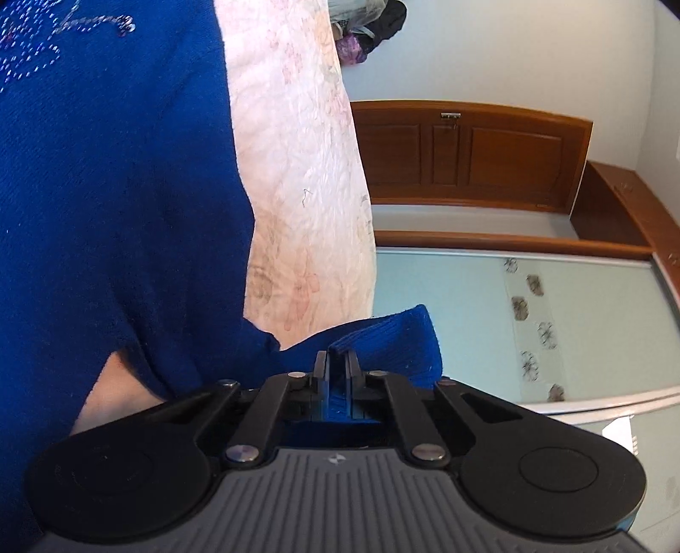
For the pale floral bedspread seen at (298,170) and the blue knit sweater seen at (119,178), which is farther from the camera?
pale floral bedspread
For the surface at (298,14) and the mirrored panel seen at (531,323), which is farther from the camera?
mirrored panel seen at (531,323)
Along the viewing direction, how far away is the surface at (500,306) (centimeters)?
110.7
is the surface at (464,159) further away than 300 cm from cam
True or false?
False.
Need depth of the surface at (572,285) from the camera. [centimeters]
108.5
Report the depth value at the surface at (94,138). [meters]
0.092
